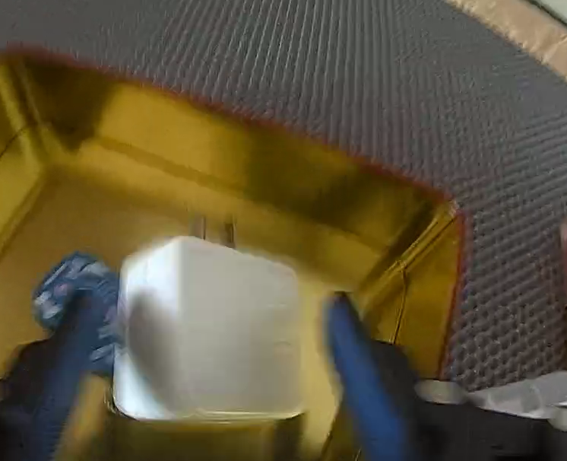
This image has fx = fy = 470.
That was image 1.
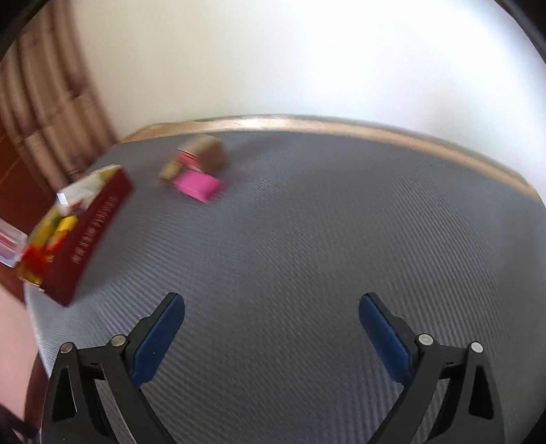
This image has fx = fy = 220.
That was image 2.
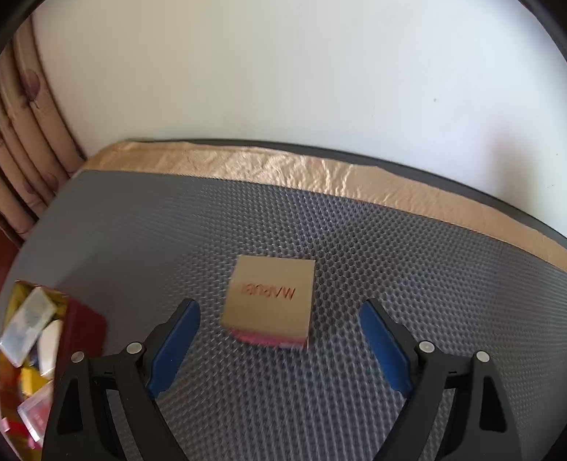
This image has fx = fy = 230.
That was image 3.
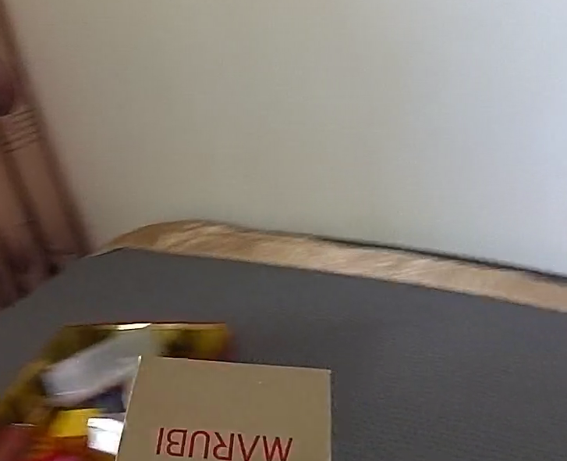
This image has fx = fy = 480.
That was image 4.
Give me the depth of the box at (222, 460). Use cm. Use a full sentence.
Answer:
Along the camera's viewing axis, the box at (222, 460) is 8.9 centimeters out.
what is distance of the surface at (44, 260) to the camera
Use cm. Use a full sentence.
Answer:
Relative to the camera, the surface at (44, 260) sits at a depth of 93.8 centimeters.
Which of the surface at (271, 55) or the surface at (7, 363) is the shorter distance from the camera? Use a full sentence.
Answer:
In the depth comparison of the surface at (271, 55) and the surface at (7, 363), the closer one is the surface at (7, 363).
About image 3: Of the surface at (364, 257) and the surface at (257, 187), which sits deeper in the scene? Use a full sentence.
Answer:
Of the surface at (364, 257) and the surface at (257, 187), the camera is farther from the surface at (257, 187).
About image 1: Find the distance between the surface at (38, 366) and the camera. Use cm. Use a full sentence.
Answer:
Seen from the camera, the surface at (38, 366) lies at a depth of 8.1 centimeters.
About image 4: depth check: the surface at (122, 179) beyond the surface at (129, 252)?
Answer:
Yep.
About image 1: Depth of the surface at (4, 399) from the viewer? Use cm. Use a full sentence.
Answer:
The surface at (4, 399) lies at roughly 7.0 centimeters from the camera.
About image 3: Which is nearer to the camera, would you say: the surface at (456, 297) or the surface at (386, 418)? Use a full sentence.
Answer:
Depth-wise, of the surface at (456, 297) and the surface at (386, 418), the nearer is the surface at (386, 418).
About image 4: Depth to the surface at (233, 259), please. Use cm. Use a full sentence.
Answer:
The distance from the camera to the surface at (233, 259) is 60.2 centimeters.
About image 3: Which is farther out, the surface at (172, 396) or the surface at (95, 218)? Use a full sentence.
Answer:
Out of the surface at (172, 396) and the surface at (95, 218), the one further from the camera is the surface at (95, 218).
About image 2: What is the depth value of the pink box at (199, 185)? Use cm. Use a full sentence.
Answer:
From the lens, the pink box at (199, 185) is about 24.4 centimeters away.
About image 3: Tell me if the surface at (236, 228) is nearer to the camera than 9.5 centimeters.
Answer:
Nope.
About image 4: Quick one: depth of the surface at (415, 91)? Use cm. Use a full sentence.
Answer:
The estimated depth of the surface at (415, 91) from the camera is 49.7 centimeters.
